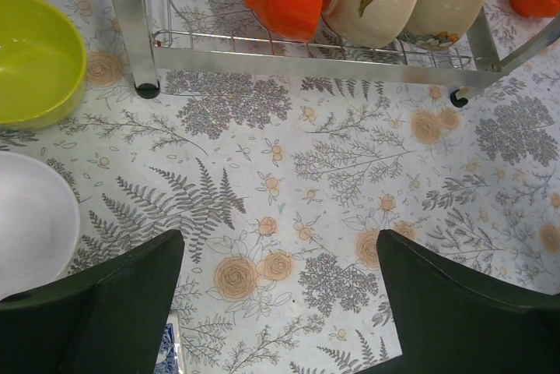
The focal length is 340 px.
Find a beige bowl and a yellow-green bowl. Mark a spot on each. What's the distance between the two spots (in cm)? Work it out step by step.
Beige bowl: at (366, 21), depth ≈ 29.9 cm
Yellow-green bowl: at (20, 52), depth ≈ 28.9 cm
Difference across the image ≈ 30.6 cm
Depth difference = 29.9 - 28.9 = 1.0 cm
Total distance = √(difference across the image² + depth difference²) = √(30.6² + 1.0²) = 30.6 cm
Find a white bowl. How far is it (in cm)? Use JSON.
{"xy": [16, 202], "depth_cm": 26.2}
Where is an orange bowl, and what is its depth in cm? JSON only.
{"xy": [288, 17], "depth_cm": 28.8}
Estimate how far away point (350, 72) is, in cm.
32.7
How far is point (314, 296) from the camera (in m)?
0.325
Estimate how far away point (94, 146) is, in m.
0.301
